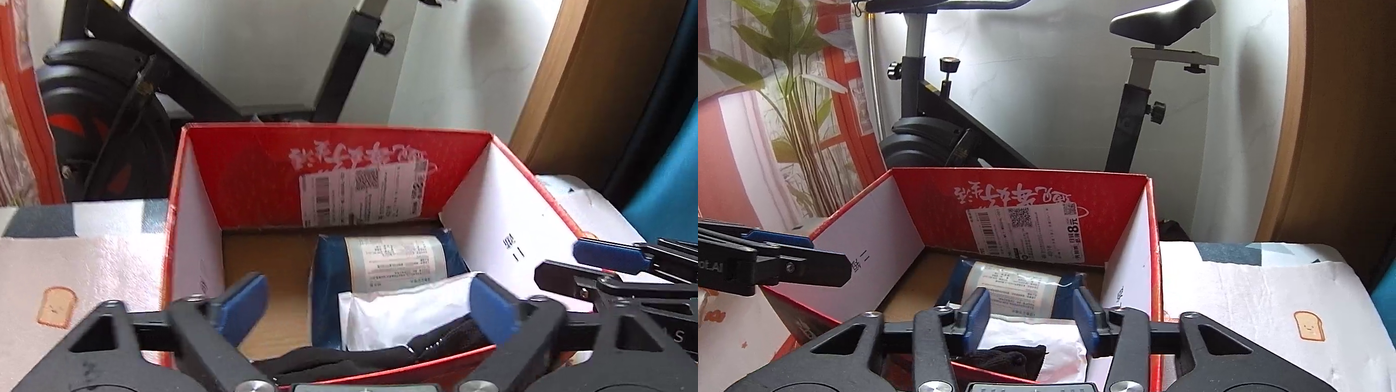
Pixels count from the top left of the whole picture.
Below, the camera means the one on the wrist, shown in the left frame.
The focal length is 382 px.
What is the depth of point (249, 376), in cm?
6.3
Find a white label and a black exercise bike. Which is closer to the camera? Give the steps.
White label: at (398, 258), depth ≈ 33.3 cm
Black exercise bike: at (179, 73), depth ≈ 67.6 cm
Comparison: 33.3 < 67.6
Closer: white label
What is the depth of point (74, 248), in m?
0.306
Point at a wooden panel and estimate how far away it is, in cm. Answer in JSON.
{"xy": [602, 24], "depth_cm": 50.6}
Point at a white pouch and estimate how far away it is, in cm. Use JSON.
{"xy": [404, 309], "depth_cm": 30.5}
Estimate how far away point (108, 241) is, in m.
0.329
